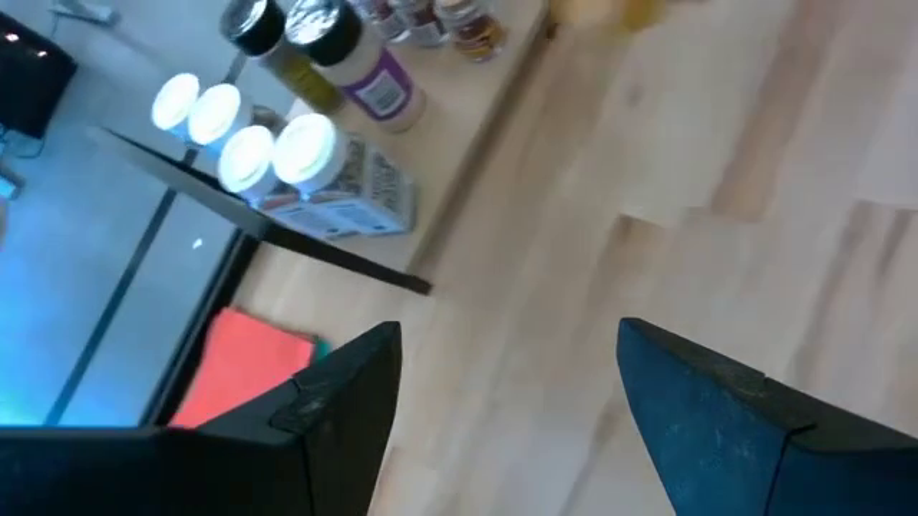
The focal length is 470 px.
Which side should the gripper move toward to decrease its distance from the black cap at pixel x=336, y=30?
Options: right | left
left

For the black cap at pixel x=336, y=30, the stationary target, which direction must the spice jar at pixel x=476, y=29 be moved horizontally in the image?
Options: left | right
left

